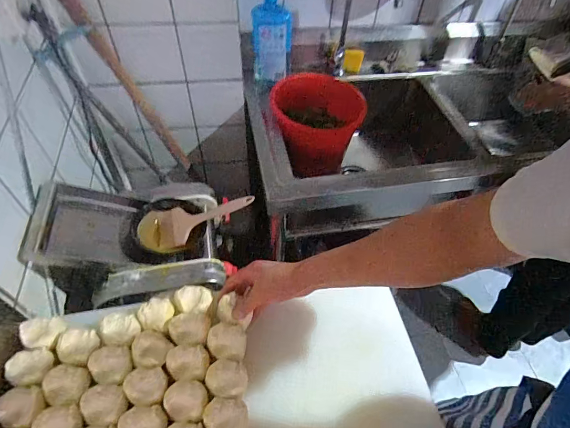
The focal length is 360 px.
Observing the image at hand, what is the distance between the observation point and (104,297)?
25.58 inches

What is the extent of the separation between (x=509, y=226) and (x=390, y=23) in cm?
102.1

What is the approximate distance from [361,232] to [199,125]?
0.580 meters

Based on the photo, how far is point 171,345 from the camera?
54.9 cm

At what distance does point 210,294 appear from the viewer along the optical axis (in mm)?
613

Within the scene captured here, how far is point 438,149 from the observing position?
1.374 m

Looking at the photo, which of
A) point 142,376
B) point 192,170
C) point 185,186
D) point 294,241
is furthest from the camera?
point 192,170

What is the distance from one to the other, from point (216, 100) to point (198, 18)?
224mm

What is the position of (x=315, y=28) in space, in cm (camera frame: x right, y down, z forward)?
(9.7, -58.3, 113.5)

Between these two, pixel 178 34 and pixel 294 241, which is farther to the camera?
pixel 294 241

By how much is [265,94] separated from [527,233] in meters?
0.923

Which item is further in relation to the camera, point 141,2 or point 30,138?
point 141,2

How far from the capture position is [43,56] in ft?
2.482

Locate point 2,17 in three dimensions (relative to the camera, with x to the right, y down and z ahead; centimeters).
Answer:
(-46.8, -32.6, 62.2)

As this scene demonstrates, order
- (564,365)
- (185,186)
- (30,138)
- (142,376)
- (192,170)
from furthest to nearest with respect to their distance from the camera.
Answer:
(564,365)
(192,170)
(185,186)
(30,138)
(142,376)

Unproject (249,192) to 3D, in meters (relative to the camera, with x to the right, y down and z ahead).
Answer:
(-0.123, -0.077, 1.285)

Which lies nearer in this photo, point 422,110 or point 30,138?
point 30,138

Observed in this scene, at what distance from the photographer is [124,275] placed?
2.197 ft

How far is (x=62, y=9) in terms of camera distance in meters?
0.765

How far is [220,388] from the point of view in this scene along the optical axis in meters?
0.508

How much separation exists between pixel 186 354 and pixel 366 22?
109.4 cm

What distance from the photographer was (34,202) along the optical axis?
0.657 metres

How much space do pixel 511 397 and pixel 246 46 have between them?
1.022 metres
